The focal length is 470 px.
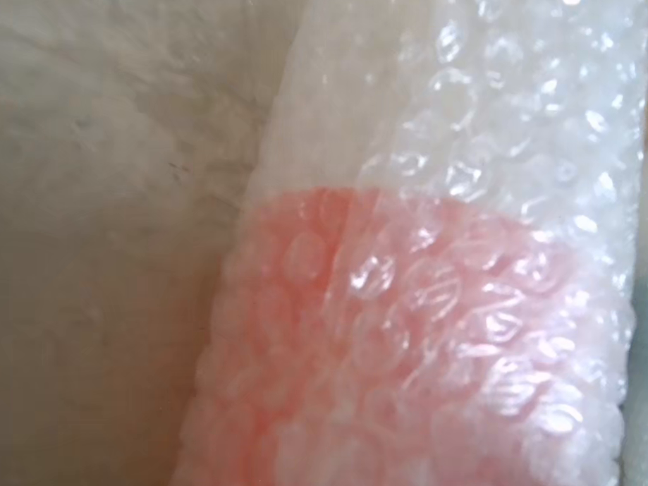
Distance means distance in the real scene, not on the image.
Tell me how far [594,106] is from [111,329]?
4.30 inches

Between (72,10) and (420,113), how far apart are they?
83 millimetres

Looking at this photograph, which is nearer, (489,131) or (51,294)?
(489,131)

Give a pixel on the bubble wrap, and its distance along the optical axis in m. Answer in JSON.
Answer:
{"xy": [489, 29], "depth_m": 0.082}

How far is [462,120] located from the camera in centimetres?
7.9

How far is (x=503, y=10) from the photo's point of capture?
83 mm

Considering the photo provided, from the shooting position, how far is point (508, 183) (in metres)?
0.08

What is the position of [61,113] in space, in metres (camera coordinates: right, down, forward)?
(-0.054, -0.025, 0.112)

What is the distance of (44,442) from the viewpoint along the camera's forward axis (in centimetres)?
10.3

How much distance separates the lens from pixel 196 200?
0.13 meters

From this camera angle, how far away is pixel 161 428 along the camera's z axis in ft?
0.38

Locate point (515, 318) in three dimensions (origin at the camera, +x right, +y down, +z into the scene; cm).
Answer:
(3.1, 1.2, 7.3)

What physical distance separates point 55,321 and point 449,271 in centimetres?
8.2

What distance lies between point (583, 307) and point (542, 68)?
4.0 cm

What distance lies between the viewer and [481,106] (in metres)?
0.08

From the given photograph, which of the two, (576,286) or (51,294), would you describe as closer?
(576,286)

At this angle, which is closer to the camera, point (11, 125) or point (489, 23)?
point (489, 23)

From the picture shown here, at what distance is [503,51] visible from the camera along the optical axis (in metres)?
0.08
